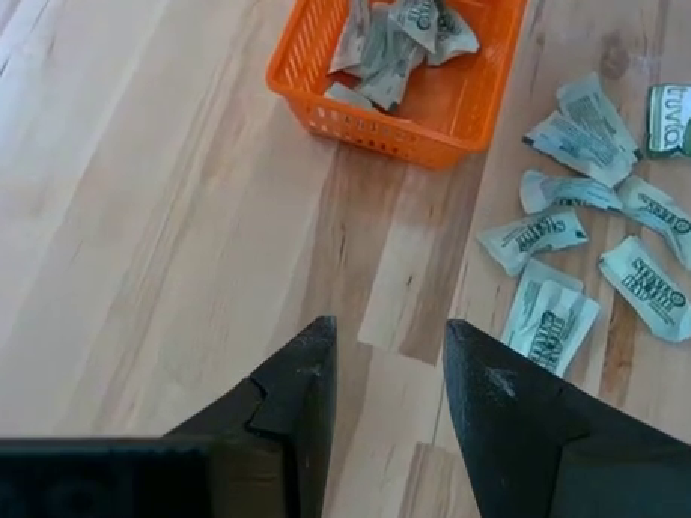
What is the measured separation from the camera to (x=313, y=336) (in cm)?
9.7

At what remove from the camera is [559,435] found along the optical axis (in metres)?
0.060

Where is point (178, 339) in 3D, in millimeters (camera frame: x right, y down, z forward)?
(-88, 42, 257)

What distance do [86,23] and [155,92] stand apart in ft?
0.224

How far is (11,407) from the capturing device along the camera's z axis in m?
0.246

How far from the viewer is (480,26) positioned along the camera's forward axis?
0.305 meters

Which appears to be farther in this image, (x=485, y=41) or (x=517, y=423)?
(x=485, y=41)

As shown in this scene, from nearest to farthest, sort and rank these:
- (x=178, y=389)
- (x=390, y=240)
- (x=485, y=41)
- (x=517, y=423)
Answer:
(x=517, y=423)
(x=178, y=389)
(x=390, y=240)
(x=485, y=41)

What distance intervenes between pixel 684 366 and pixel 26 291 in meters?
0.355

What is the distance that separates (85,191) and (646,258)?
31.8 cm

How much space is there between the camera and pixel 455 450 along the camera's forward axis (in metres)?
0.244

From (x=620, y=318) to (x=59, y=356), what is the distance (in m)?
0.300

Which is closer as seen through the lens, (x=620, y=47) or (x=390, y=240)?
(x=390, y=240)

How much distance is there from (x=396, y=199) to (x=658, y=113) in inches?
6.45

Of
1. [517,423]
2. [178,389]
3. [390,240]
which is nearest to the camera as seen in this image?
[517,423]

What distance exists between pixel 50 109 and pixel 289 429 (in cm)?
30.4

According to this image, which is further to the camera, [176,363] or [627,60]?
[627,60]

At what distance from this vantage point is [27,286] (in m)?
0.262

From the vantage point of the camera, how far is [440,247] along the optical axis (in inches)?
10.70

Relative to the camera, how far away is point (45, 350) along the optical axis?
254 millimetres

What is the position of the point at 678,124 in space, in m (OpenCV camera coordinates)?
(0.194, -0.078, 0.278)

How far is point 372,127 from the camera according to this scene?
0.792 ft

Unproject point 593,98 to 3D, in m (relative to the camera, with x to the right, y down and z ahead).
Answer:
(0.152, -0.098, 0.294)
